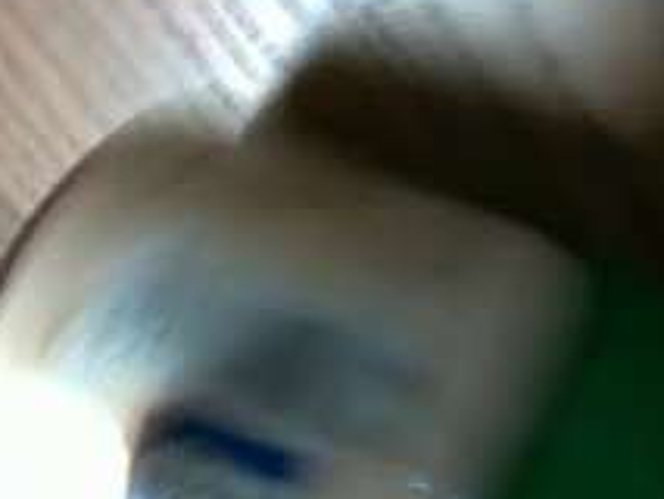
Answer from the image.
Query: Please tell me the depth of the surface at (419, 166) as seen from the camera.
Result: 157 mm.
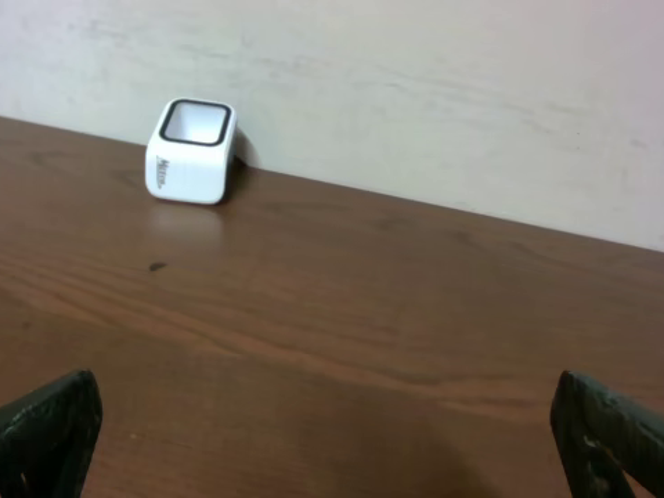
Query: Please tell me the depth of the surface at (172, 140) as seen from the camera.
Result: 489 mm.
